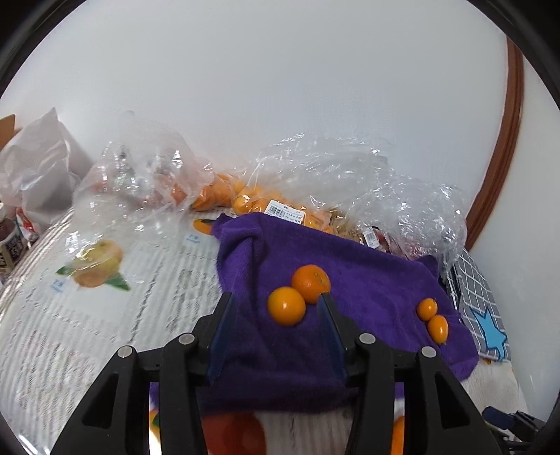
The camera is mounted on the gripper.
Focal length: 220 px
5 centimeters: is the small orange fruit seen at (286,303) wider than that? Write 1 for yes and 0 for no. 0
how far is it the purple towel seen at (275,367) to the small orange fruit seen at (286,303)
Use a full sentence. The distance separating the purple towel seen at (275,367) and the small orange fruit seen at (286,303) is roughly 5.7 centimeters.
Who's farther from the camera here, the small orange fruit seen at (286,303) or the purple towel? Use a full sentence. Checking the small orange fruit seen at (286,303) against the purple towel, the farther from the camera turns out to be the small orange fruit.
